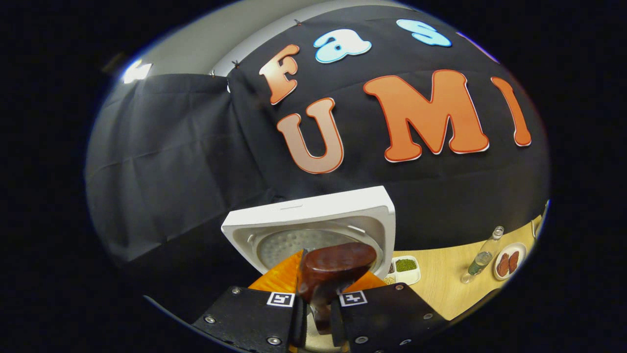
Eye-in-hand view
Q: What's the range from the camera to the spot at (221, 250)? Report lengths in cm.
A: 73.1 centimeters
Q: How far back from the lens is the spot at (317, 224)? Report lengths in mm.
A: 158 millimeters
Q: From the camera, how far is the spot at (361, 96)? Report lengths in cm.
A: 42.1 centimeters
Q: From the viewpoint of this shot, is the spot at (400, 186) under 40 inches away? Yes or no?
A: yes
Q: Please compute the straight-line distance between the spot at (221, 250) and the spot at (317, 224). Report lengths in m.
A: 0.909 meters
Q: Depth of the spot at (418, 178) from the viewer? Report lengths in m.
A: 0.421 meters
